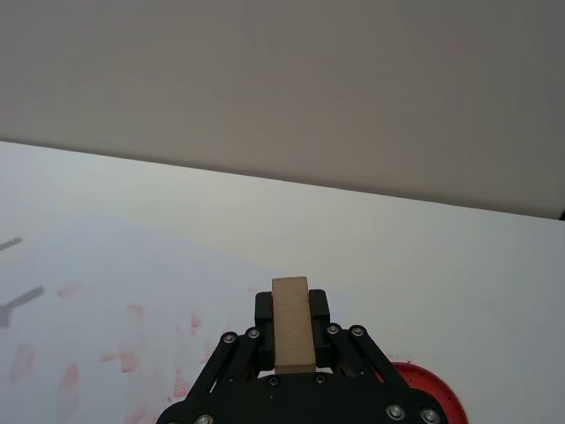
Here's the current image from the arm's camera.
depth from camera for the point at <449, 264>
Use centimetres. Roughly 29.2cm.
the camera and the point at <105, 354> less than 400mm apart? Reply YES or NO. YES.
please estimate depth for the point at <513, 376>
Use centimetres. The camera is 22.8cm from the point at <513, 376>.
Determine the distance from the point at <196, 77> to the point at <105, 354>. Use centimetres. ~28.9cm
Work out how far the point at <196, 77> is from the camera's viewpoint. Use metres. Roughly 0.385m from the viewpoint.
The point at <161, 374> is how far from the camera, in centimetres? Its depth is about 24.0cm.
